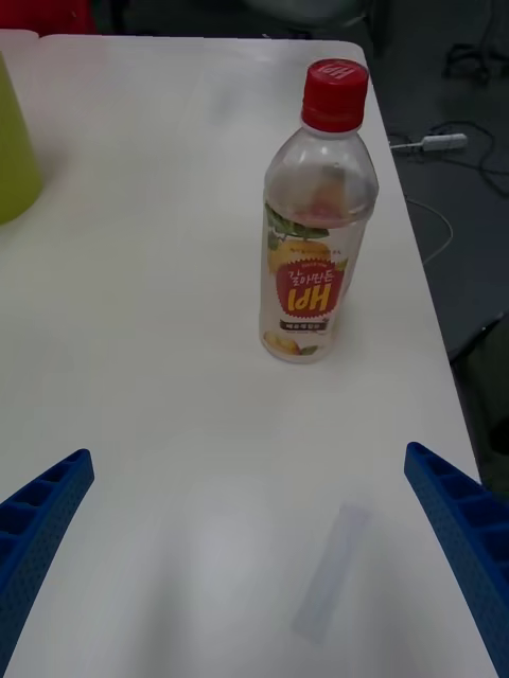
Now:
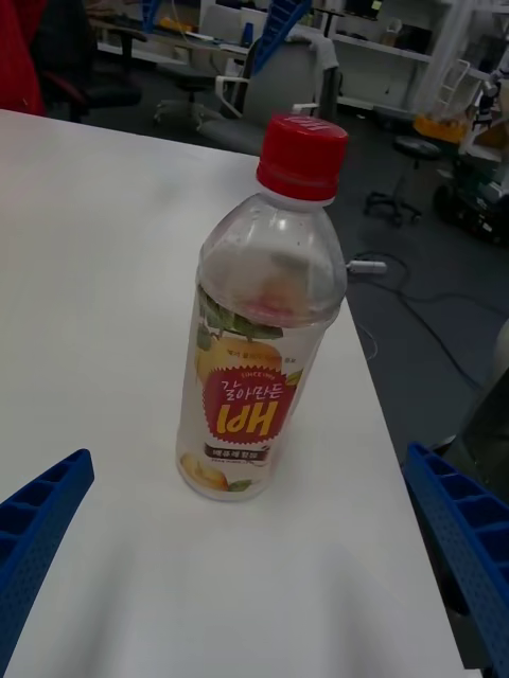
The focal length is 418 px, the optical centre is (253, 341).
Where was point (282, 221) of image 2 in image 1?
[324, 147]
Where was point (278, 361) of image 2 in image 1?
[327, 254]
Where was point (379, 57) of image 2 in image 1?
out of view
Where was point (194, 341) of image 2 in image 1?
[266, 244]
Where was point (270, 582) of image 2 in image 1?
[334, 414]
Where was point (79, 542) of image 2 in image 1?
[199, 392]
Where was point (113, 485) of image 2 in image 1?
[217, 355]
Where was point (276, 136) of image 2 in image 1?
[313, 86]
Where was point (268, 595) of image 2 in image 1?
[332, 422]
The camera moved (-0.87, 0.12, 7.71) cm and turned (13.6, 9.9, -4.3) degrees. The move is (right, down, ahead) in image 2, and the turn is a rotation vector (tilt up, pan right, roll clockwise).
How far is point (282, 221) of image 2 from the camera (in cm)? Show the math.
Same point in image 1: (324, 147)
Lens distortion: small
With the camera's turn undone = (324, 147) rotated by (-13.6, -9.9, 4.3) degrees = (258, 262)
Disparity in y = 262 − 221 = 41 px
Pixels from centre = 262 − 341 = -79 px
Depth = (focal length × move down − pixels from centre × move ahead) / disparity = (418 × 0.12 − (-79) × 7.71) / 41 = (50.16 − (-609.09)) / 41 = 659.25 / 41 = 16.1 cm
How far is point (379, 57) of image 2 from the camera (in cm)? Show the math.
Same point in image 1: out of view, so can't triangulate
Depth by eye ≈ 487.8 cm
